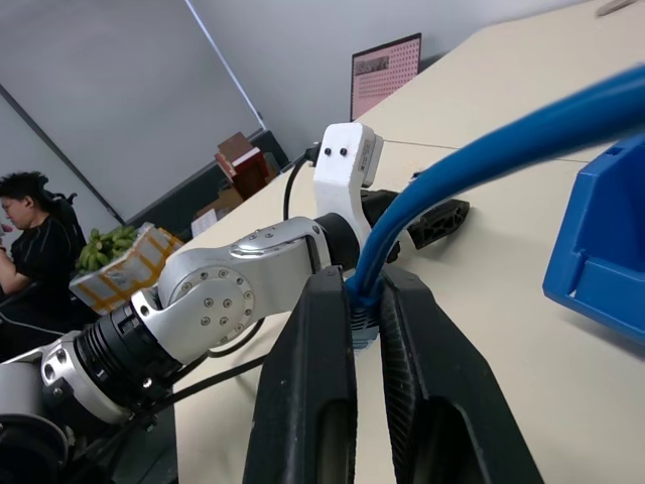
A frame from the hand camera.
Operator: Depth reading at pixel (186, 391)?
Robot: 0.278 m
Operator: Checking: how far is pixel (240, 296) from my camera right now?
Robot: 0.238 m
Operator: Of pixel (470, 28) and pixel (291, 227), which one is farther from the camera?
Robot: Pixel (470, 28)
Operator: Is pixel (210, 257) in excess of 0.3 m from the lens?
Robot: No
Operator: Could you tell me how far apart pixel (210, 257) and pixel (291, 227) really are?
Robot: 0.056 m
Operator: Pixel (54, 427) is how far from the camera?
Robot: 0.217 m
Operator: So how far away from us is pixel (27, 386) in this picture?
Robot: 0.225 m
